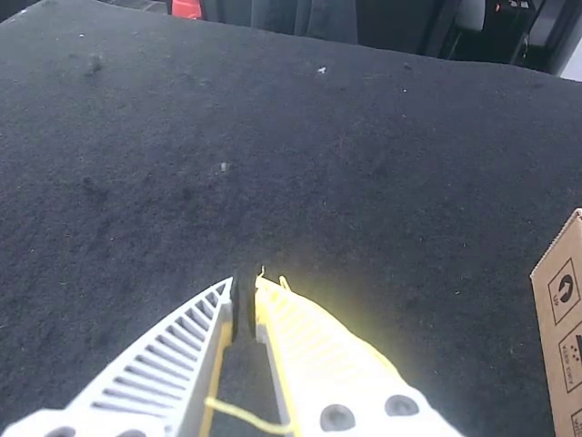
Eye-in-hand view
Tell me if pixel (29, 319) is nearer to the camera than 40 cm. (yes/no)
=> yes
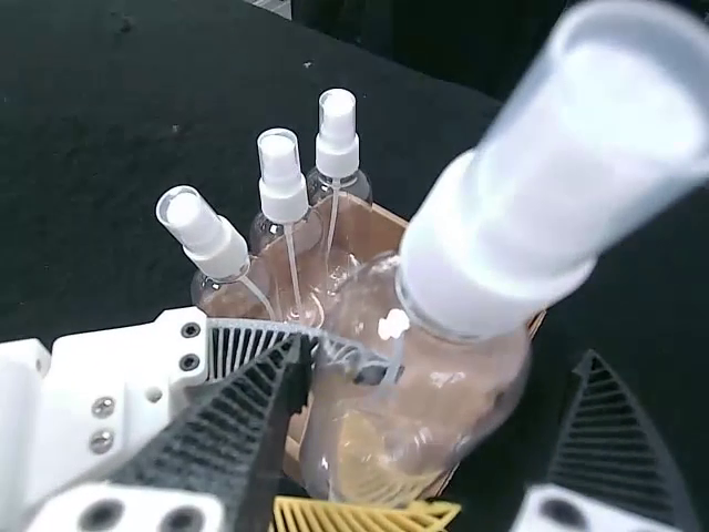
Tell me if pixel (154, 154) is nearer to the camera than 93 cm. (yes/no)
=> yes
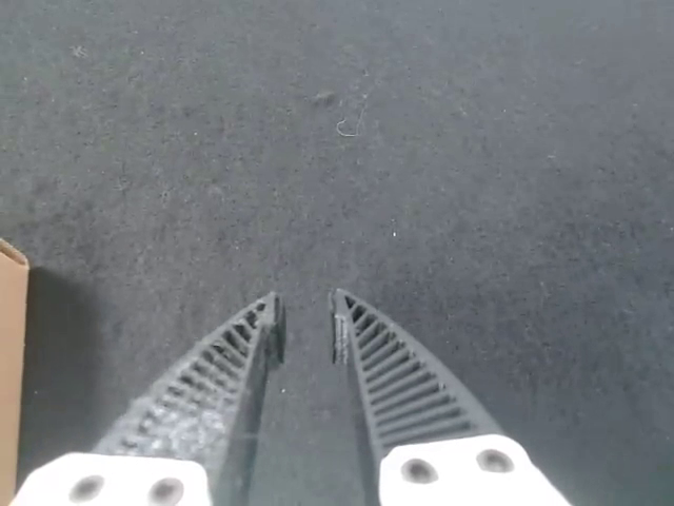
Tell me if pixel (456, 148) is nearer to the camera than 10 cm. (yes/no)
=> no
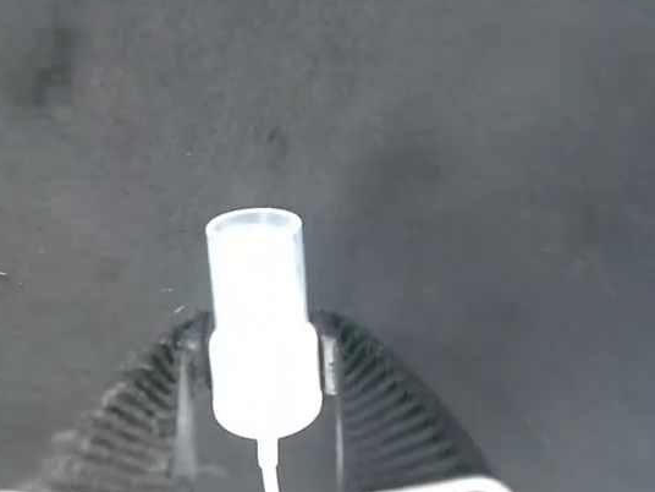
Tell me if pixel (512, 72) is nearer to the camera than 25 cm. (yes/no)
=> yes
